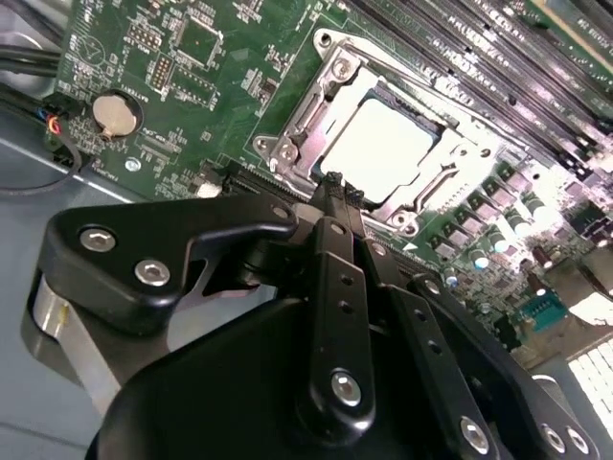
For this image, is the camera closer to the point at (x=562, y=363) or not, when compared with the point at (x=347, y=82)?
no
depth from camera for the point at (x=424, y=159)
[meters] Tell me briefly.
About 0.182 metres.
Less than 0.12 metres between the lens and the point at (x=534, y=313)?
no
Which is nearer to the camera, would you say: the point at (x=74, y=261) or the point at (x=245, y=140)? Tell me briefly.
That would be the point at (x=74, y=261).
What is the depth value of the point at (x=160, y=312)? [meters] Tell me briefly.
Depth: 0.069 metres.
